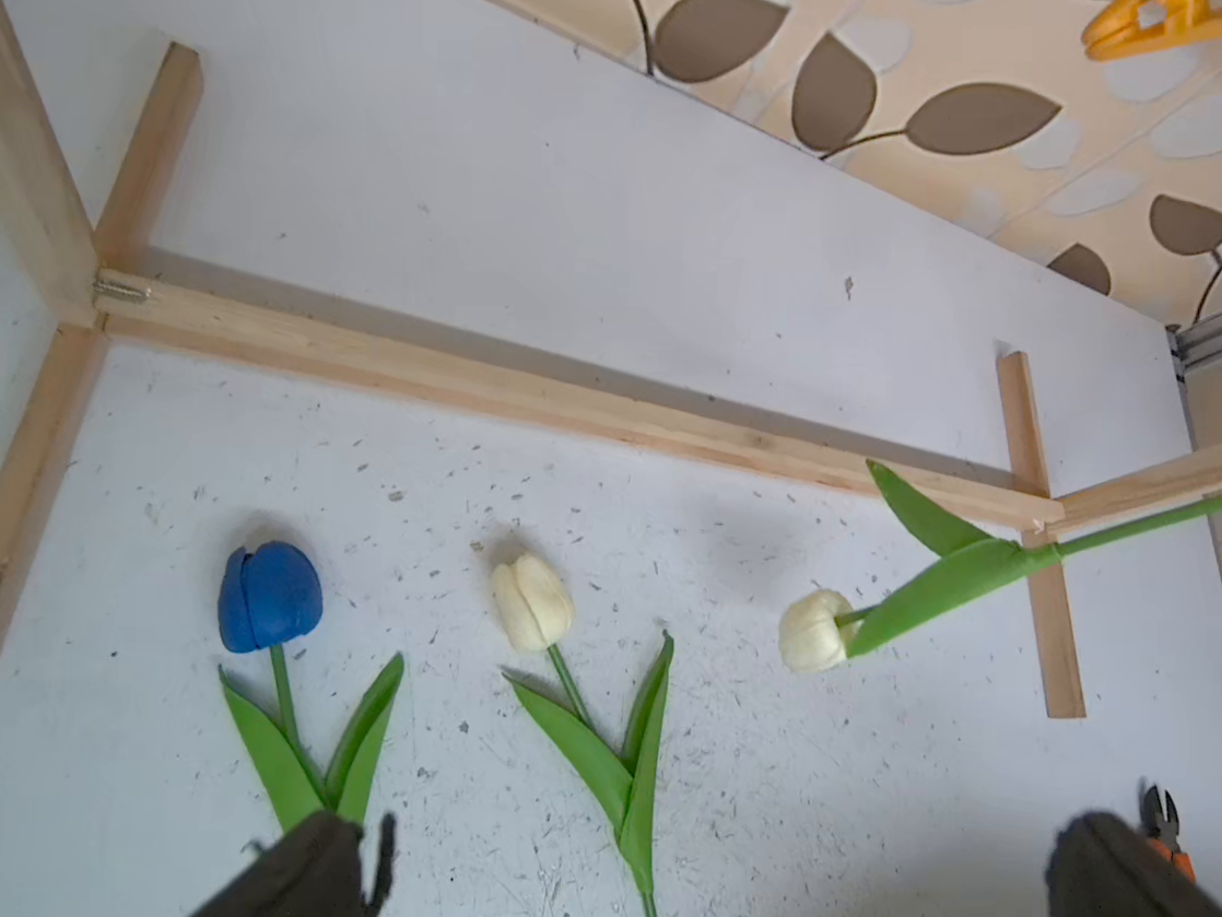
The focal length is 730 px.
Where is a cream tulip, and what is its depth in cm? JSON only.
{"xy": [531, 598], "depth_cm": 34.4}
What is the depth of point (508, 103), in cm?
46.5
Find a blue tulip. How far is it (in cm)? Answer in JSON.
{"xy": [269, 580], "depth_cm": 29.7}
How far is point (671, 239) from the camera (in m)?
0.50
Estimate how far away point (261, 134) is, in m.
0.38
